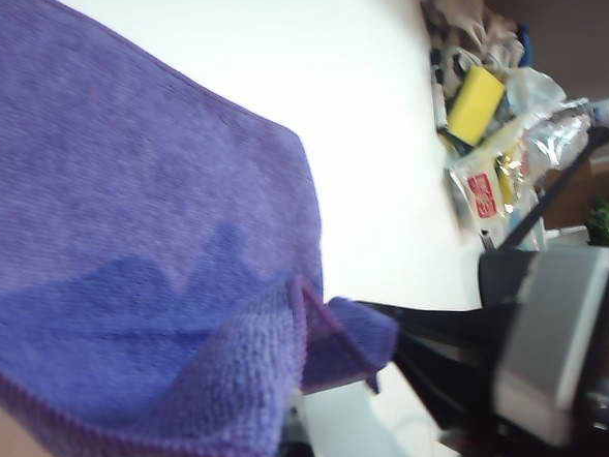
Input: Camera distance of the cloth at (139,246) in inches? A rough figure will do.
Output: around 10 in
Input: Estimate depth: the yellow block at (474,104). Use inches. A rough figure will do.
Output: around 28 in
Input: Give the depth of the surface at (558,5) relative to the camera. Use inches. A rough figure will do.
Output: around 32 in
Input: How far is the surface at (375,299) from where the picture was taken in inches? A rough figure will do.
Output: around 18 in
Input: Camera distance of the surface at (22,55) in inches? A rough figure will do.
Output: around 8 in
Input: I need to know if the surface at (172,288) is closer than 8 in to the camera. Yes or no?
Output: no
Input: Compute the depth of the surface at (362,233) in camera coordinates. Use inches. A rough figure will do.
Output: around 18 in
